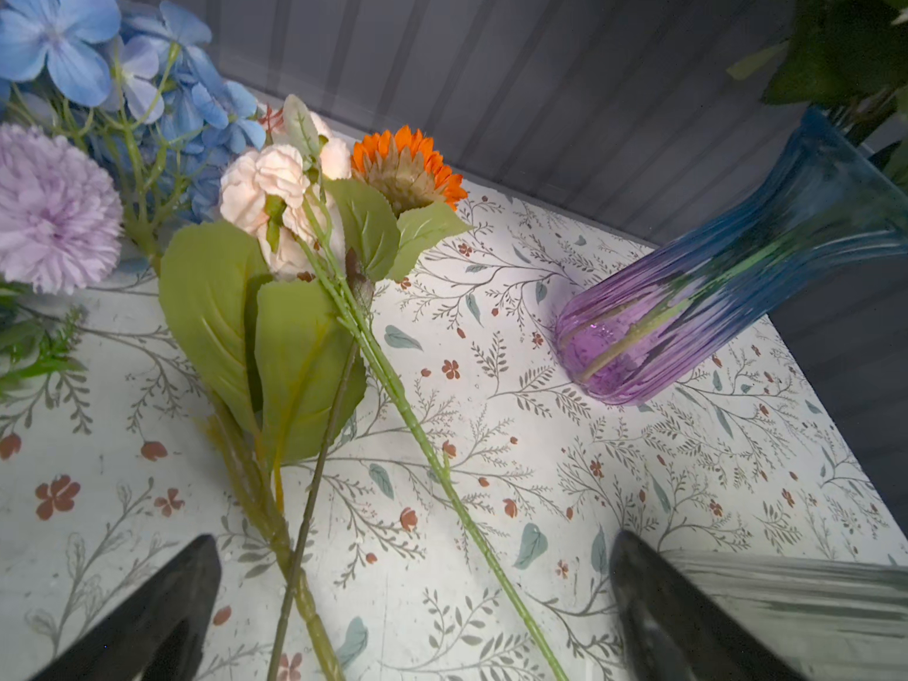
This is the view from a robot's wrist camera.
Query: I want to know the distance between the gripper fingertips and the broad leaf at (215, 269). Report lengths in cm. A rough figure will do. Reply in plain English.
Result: It's 17 cm.
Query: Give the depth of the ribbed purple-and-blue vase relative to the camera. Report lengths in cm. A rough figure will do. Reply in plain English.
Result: The depth is 22 cm.
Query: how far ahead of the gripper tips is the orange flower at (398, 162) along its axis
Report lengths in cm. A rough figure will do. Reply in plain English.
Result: About 27 cm, forward only.
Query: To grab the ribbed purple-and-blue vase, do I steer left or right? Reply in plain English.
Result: Right, judging by the image.
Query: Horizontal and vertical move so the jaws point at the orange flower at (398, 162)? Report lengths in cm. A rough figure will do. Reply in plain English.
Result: Just 1 cm left and 6 cm up.
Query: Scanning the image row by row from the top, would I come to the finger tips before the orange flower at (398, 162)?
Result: No.
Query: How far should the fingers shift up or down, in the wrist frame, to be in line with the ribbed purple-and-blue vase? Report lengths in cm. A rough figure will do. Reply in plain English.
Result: 4 cm up in the tool frame.
